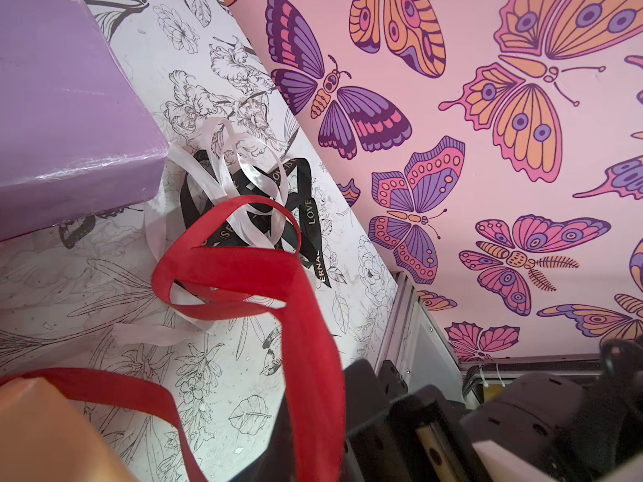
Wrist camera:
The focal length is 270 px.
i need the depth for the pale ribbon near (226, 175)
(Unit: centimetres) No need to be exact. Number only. 32
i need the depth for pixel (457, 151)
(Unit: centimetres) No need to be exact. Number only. 46
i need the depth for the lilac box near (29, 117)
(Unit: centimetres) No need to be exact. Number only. 15
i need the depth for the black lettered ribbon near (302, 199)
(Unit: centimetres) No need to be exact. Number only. 42
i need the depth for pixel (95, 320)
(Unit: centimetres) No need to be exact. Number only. 21
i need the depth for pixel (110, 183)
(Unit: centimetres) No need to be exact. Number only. 19
